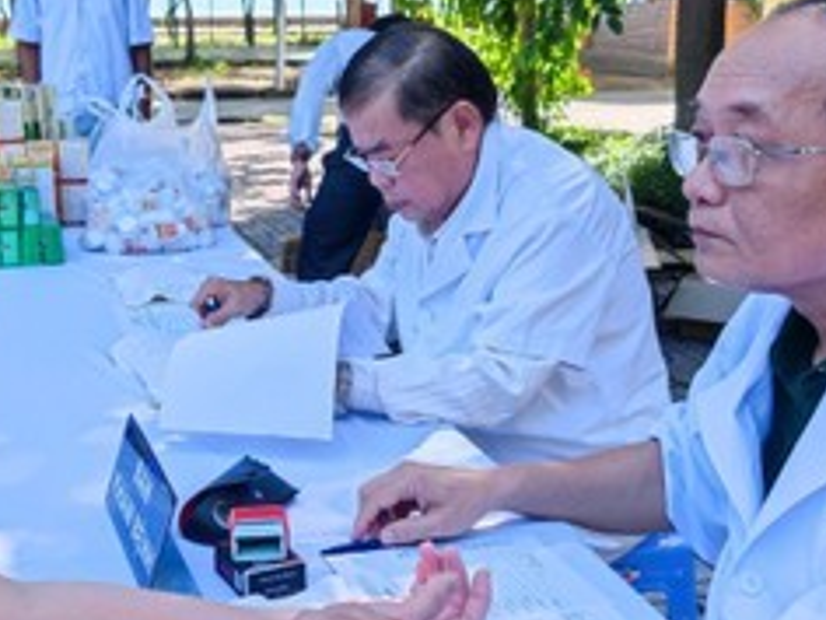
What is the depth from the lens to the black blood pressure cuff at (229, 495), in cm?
166.6
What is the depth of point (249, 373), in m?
2.006
